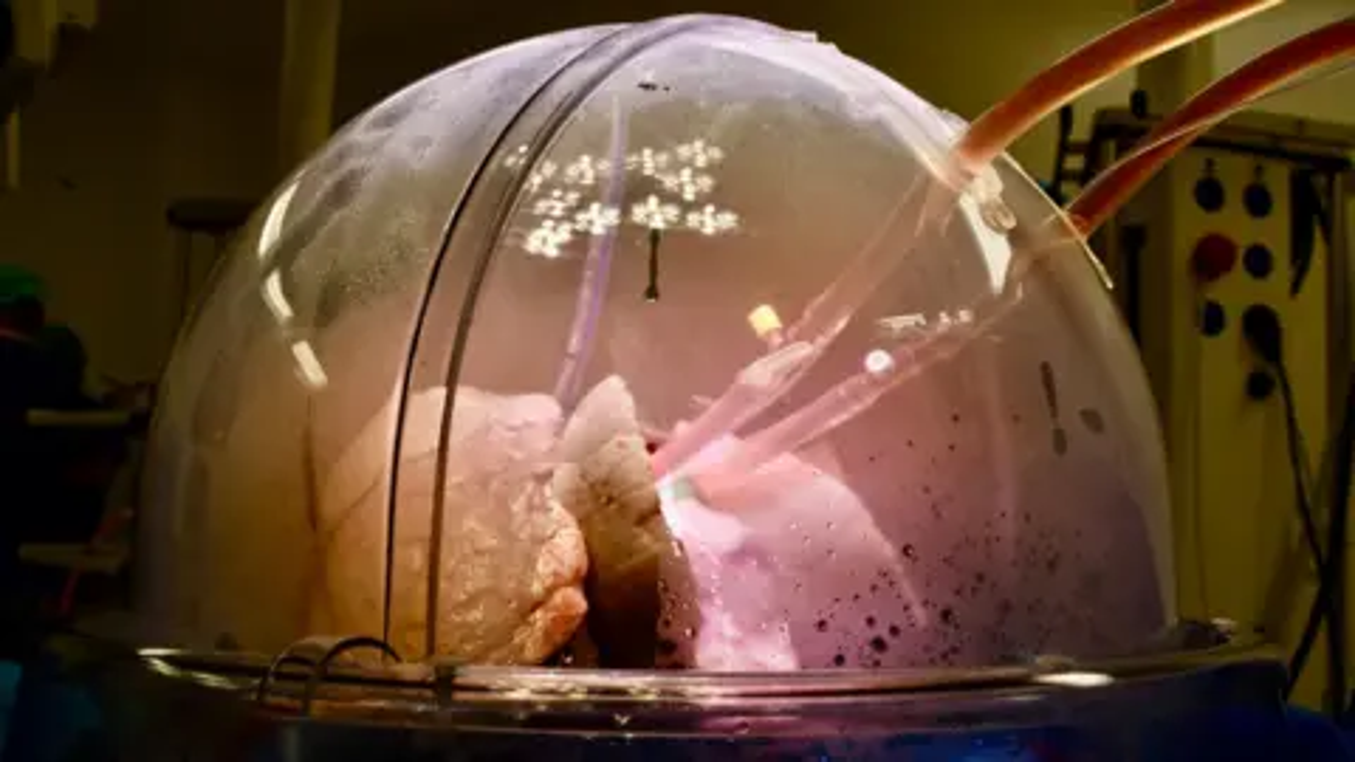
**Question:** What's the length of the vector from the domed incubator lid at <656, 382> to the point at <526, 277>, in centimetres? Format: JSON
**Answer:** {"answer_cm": 8}

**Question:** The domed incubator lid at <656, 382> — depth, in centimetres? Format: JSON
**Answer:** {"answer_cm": 110}

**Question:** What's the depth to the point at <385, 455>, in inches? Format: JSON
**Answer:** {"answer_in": 41}

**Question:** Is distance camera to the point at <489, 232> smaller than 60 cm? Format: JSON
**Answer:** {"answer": false}

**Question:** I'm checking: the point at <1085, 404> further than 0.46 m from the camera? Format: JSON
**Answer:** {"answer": true}

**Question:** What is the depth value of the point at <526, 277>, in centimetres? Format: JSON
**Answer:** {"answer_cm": 111}

